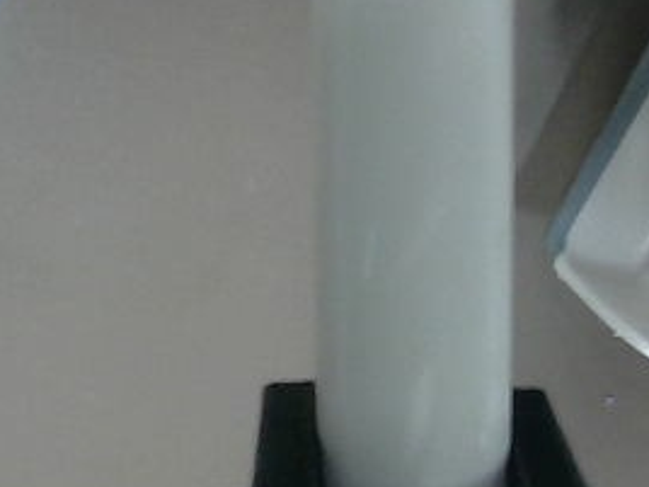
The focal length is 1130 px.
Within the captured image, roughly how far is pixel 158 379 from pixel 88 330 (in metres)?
0.021

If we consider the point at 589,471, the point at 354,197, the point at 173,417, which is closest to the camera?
the point at 354,197

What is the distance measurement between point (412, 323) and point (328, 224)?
0.050 feet

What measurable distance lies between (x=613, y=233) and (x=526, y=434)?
5.24 inches

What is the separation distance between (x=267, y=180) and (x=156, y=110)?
1.14 inches

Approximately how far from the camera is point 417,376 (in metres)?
0.133

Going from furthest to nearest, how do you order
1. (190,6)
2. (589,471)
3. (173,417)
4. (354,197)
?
1. (589,471)
2. (173,417)
3. (190,6)
4. (354,197)

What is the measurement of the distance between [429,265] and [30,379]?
0.154 m

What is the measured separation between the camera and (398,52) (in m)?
0.127

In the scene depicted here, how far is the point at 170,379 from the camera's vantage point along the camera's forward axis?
0.266 metres

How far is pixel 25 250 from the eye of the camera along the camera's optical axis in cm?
24.4

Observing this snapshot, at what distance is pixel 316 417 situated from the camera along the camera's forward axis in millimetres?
145

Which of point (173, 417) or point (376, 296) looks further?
point (173, 417)

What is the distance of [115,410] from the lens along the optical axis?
0.268 metres

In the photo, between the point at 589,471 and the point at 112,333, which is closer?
the point at 112,333

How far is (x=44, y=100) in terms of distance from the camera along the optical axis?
228 millimetres

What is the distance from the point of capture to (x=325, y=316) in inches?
5.42

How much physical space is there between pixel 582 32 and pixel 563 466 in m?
0.131

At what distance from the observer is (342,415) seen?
13.7cm

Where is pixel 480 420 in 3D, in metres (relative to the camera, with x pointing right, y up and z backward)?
(0.019, -0.021, -0.136)

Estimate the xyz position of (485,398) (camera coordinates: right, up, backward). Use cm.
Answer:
(1.9, -1.8, -13.6)

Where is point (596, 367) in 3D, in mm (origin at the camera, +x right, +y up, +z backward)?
(68, -31, -285)
